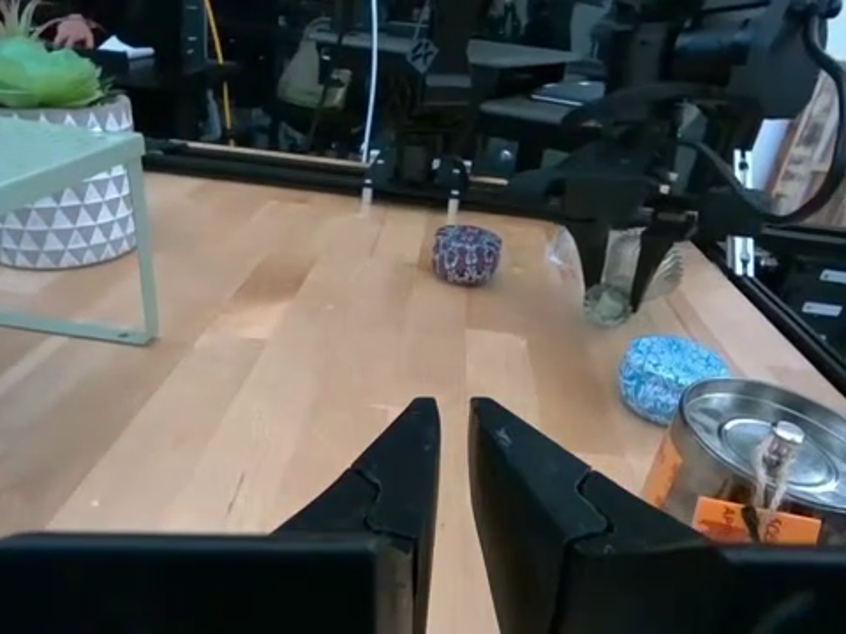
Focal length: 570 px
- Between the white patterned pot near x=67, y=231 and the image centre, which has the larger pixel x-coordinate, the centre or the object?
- The centre
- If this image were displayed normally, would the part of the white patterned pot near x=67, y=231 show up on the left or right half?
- Left
